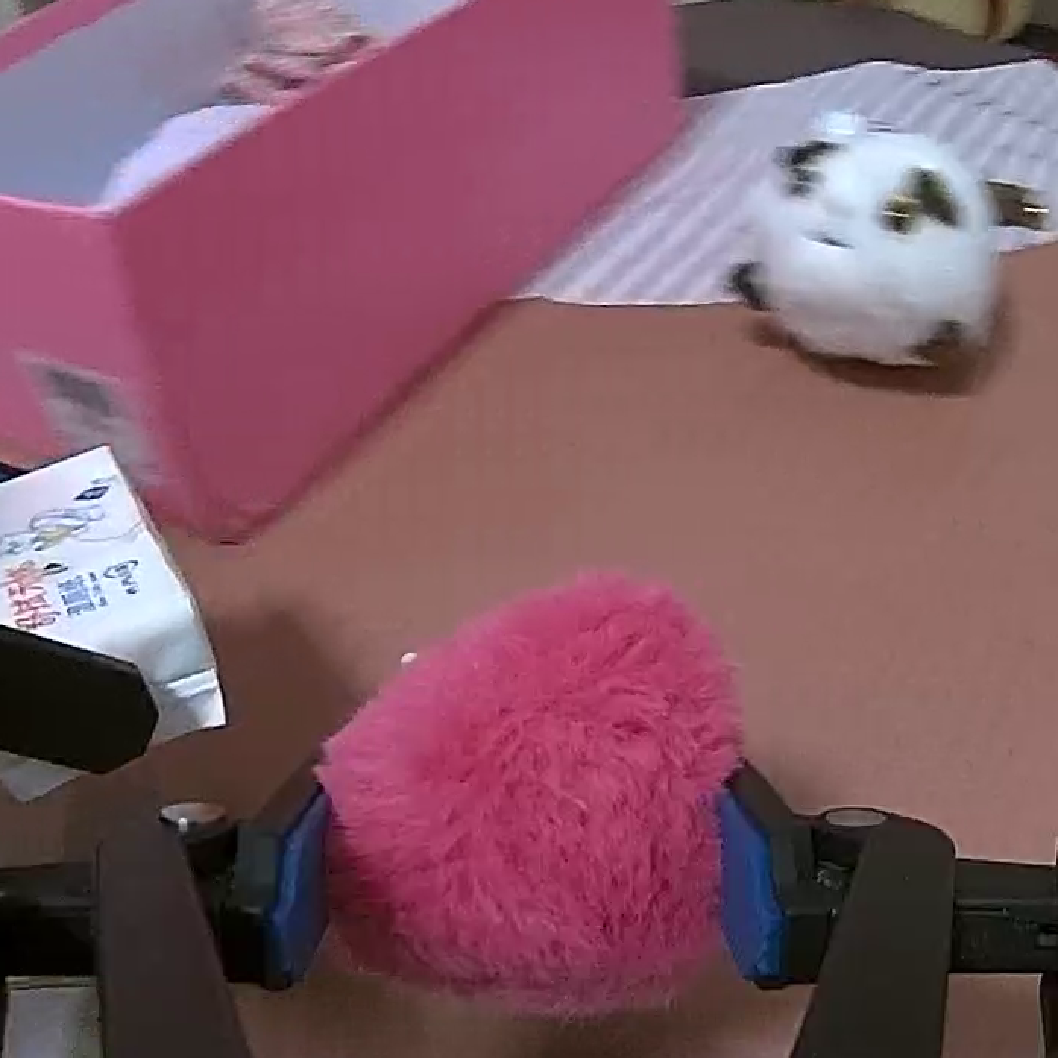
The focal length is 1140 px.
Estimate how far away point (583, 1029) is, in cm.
20.4
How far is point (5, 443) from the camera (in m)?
0.36
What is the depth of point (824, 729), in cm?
24.5
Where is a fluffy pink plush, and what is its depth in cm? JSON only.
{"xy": [522, 797], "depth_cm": 12.0}
